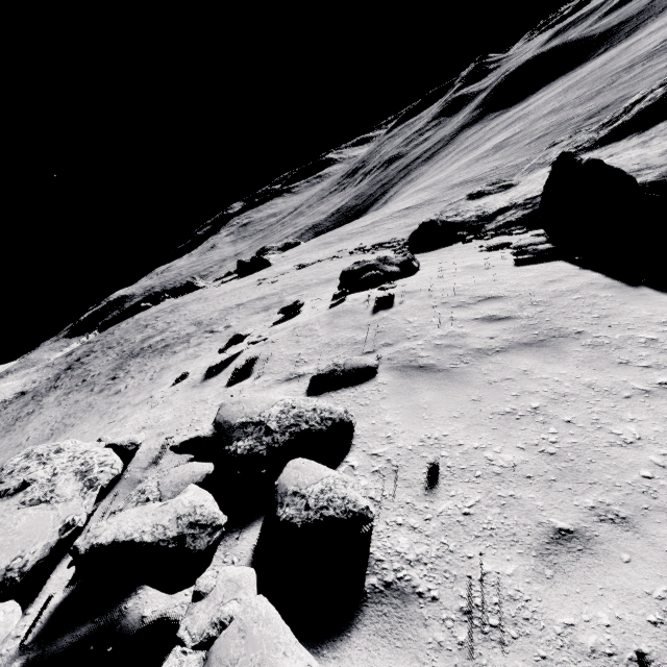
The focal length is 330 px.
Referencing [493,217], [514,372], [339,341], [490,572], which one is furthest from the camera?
[493,217]

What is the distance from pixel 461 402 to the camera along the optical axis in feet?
13.6

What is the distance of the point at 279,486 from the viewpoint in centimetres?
326

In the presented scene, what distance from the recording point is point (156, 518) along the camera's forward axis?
9.30 feet

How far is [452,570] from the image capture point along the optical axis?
97.7 inches

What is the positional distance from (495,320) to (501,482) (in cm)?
358

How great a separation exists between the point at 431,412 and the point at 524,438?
1038 mm

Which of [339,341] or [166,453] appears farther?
[339,341]

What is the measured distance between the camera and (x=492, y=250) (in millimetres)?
14094

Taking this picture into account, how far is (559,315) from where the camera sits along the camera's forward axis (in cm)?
556

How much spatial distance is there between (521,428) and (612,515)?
106 centimetres

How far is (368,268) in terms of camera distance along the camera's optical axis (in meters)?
11.7

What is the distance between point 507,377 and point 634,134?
116ft

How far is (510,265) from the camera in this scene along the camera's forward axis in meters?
8.98

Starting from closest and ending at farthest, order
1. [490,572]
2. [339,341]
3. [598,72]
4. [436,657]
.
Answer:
[436,657]
[490,572]
[339,341]
[598,72]

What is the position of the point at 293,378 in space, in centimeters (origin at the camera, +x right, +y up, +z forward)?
(-75, -85, 624)

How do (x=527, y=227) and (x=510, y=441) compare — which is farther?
(x=527, y=227)

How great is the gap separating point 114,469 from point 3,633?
5.84ft

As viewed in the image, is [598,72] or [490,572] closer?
[490,572]

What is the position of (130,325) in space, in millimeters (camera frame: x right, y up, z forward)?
(-28225, 1088, 46438)

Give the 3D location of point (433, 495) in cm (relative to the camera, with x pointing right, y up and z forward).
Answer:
(92, -150, 309)

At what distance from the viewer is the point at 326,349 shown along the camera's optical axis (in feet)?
23.6

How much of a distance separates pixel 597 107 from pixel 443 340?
2620 inches
